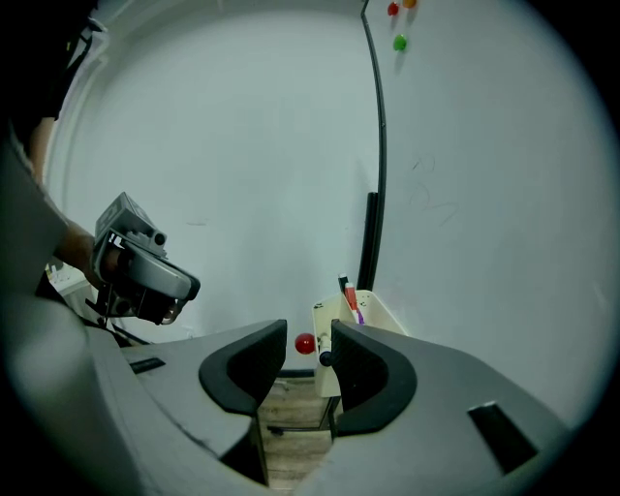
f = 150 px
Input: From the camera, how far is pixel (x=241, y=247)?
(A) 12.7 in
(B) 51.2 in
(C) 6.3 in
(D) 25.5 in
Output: D
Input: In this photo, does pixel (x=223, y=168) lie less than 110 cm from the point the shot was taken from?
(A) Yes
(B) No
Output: A
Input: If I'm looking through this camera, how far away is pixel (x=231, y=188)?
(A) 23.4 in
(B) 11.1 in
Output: A
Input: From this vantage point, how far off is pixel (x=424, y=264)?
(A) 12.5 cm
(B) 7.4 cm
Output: A
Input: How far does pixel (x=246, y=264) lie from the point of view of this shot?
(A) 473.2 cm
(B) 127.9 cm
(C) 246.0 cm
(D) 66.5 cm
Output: D
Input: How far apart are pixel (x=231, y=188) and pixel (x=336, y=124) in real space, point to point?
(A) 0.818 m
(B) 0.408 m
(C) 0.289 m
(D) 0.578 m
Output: D
